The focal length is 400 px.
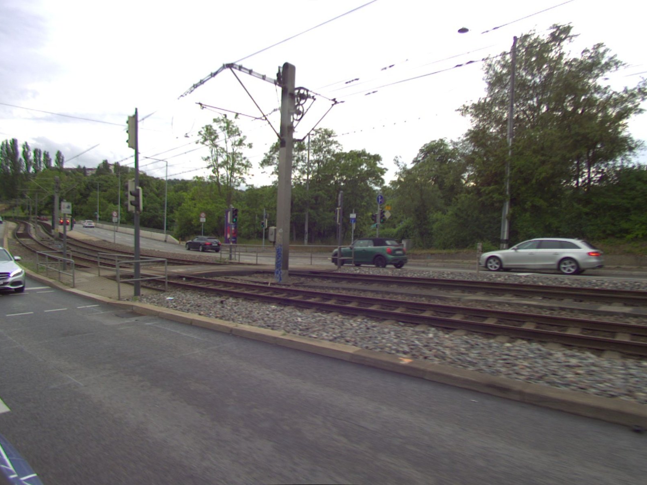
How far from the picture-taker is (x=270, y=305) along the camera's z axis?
9.70m

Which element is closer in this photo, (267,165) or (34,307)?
(34,307)

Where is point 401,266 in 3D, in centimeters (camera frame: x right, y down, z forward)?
(338, 103, 1753)

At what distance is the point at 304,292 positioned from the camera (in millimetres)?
12179

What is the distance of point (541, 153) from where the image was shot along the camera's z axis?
72.1 ft

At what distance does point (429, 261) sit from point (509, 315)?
10501 millimetres

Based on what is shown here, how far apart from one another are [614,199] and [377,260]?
1176 centimetres

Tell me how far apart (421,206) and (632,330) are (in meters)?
21.6

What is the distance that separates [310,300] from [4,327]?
6640 millimetres

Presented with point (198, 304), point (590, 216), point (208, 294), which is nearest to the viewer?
point (198, 304)

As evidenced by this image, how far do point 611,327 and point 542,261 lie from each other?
10.7 metres

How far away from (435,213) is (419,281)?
15555mm

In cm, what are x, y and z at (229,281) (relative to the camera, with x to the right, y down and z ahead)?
(-362, 143, 1535)

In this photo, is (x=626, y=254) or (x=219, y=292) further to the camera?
(x=626, y=254)

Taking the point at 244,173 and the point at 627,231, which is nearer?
the point at 627,231

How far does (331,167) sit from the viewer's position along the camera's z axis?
49.1m

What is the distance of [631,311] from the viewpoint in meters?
7.25

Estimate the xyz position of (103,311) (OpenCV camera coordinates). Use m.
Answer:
(-5.37, 1.64, 9.73)

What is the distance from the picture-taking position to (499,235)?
929 inches

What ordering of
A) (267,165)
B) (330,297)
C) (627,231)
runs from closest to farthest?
(330,297), (627,231), (267,165)

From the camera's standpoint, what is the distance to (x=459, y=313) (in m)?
8.18

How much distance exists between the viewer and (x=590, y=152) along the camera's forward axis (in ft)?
64.6

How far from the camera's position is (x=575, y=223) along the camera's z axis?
20676 millimetres
